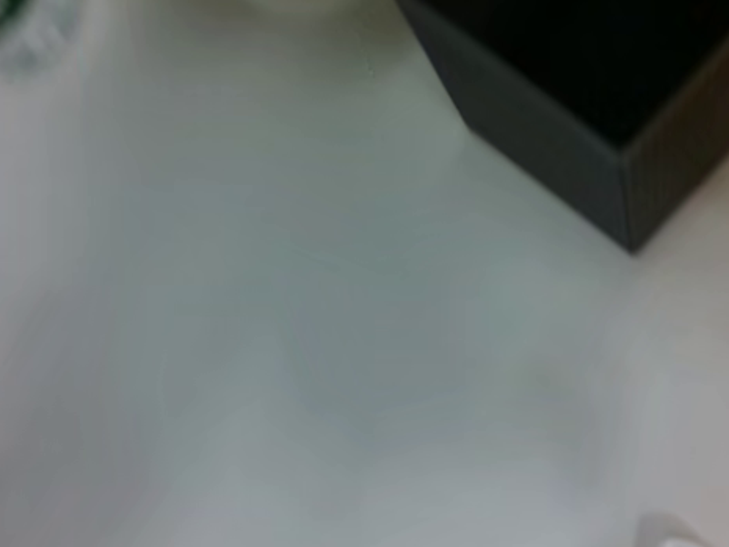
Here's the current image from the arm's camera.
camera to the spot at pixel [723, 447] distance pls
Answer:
Approximately 0.275m
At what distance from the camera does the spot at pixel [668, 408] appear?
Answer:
Approximately 0.281m
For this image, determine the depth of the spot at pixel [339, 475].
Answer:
Approximately 0.305m
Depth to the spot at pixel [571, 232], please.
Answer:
Approximately 0.300m
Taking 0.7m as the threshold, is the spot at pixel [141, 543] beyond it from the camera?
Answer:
No
